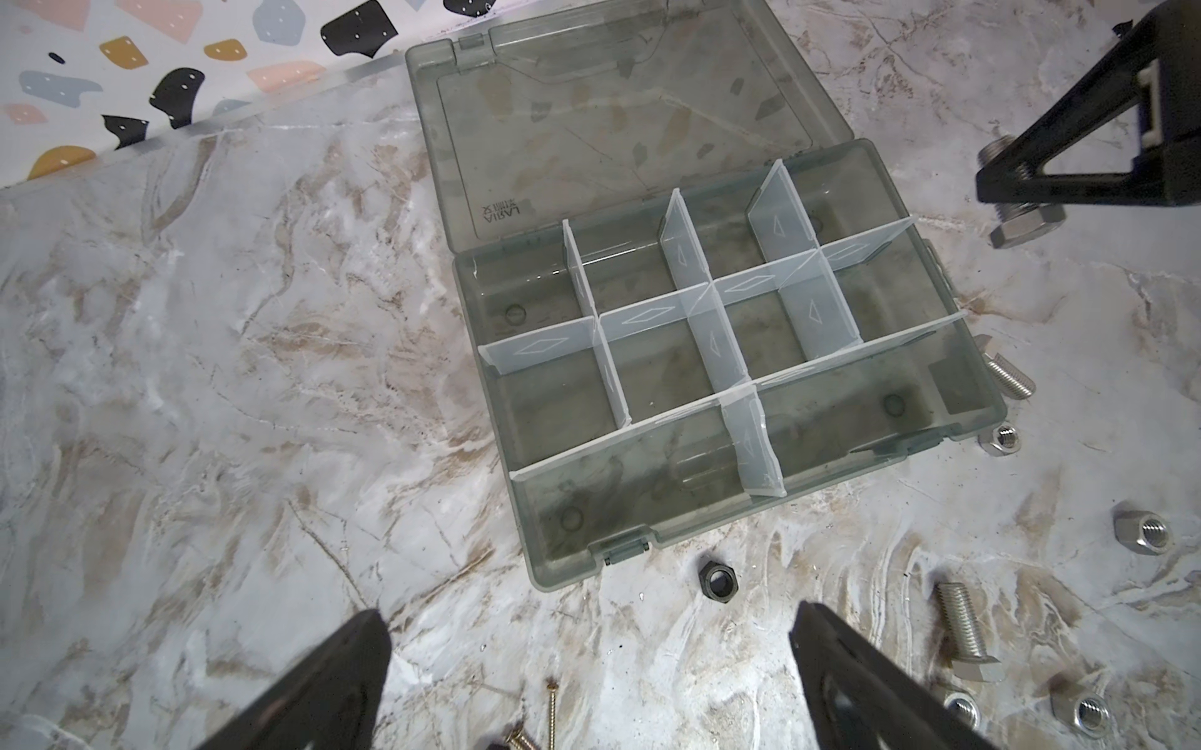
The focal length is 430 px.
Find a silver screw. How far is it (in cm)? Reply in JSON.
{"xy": [973, 665], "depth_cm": 25.8}
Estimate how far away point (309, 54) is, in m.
0.36
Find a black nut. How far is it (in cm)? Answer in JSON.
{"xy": [719, 582], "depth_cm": 27.4}
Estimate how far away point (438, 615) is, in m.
0.27
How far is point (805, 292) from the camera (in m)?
0.28
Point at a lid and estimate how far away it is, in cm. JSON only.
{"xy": [590, 107], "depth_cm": 35.2}
